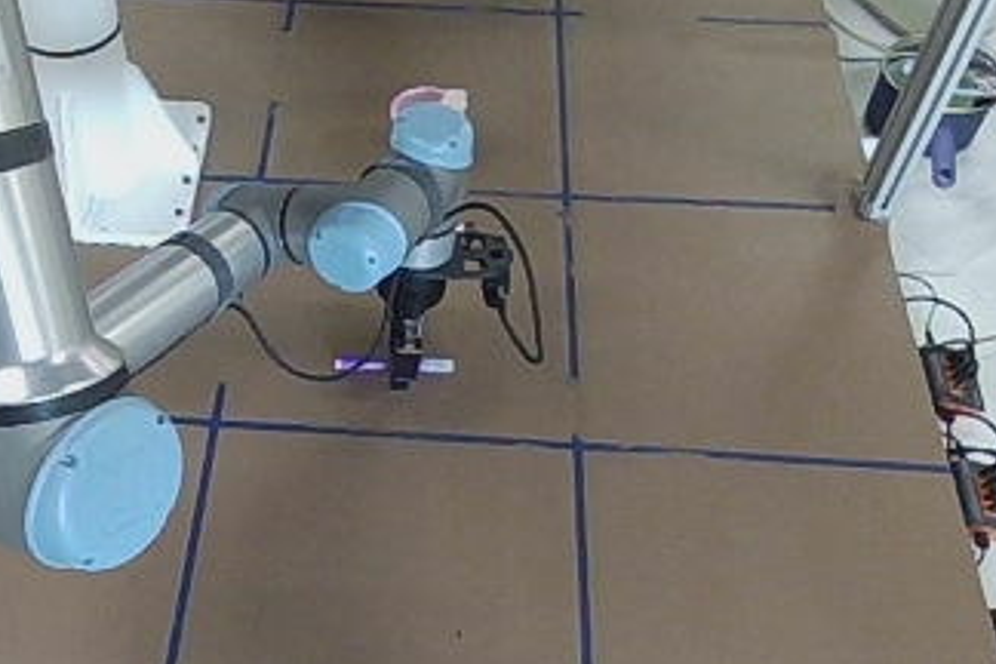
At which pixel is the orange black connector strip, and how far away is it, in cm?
(988, 484), 127.9 cm
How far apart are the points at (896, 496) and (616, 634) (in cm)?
35.4
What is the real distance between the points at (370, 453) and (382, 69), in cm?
68.2
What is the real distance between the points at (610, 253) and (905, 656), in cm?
58.7
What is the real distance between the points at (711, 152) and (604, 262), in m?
0.268
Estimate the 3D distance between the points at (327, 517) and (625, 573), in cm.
30.9
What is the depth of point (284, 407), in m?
1.267
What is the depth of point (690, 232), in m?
1.435
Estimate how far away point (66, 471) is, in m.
0.693
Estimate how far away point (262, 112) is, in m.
1.561
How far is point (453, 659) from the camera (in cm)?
109.3
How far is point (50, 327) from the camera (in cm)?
70.0
